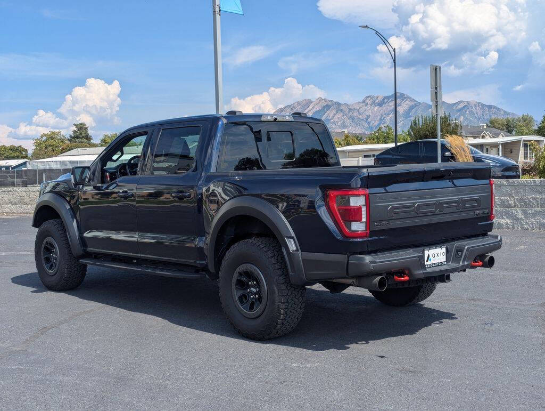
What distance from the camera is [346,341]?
5168mm

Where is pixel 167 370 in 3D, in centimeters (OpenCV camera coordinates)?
(-76, 119, 448)

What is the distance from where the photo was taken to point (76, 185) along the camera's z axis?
23.5ft

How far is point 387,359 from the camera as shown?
15.3ft

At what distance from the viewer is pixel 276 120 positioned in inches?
249

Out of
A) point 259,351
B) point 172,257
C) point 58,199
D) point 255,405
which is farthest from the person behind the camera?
point 58,199

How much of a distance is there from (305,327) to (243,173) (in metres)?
1.52

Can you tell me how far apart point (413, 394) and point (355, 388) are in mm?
370

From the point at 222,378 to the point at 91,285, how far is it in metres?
4.09

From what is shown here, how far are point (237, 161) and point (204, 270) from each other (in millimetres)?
1083

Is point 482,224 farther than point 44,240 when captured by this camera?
No

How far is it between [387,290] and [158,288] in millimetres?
2867

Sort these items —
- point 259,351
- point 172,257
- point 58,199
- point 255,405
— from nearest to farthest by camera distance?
point 255,405
point 259,351
point 172,257
point 58,199

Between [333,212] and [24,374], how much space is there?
253cm

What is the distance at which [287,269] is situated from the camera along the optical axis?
16.2 feet

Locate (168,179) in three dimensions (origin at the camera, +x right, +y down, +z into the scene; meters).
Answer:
(-1.01, -0.25, 6.00)

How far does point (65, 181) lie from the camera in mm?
7340

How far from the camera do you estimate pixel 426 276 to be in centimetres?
486

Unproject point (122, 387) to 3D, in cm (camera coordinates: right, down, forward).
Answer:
(-100, 122, 413)

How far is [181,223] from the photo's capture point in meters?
5.83

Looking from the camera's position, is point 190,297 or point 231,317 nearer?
point 231,317

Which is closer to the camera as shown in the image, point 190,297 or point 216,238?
point 216,238

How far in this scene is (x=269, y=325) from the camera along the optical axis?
16.5 feet
